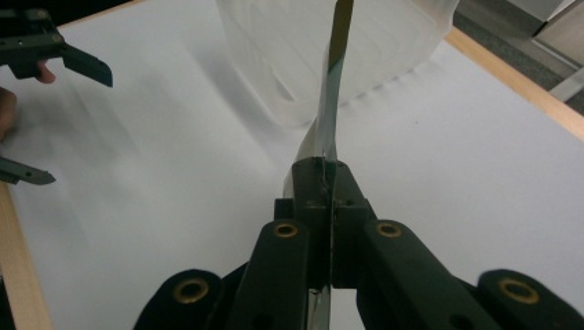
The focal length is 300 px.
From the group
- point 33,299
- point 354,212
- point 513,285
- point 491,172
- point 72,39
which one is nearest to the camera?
point 513,285

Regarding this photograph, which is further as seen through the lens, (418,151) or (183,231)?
(418,151)

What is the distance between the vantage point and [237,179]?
0.941 ft

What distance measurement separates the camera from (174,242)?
0.258 meters

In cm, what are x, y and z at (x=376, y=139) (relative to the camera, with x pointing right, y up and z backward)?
(8.9, 2.6, -31.2)

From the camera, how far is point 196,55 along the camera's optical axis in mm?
360

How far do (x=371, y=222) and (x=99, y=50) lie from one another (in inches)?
16.20

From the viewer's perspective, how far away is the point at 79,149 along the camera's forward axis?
0.971 ft

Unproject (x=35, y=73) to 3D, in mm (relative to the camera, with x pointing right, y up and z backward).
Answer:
(-224, 80, -259)

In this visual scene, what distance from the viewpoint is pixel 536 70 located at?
1.302 metres

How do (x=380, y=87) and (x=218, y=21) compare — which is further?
(x=218, y=21)

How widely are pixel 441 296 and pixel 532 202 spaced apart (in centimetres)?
31.0

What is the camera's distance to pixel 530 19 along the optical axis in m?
1.433

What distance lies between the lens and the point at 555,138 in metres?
0.321

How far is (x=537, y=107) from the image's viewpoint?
35.9 cm

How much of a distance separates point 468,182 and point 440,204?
0.042m

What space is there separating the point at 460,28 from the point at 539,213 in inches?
57.43

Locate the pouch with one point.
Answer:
[335, 83]
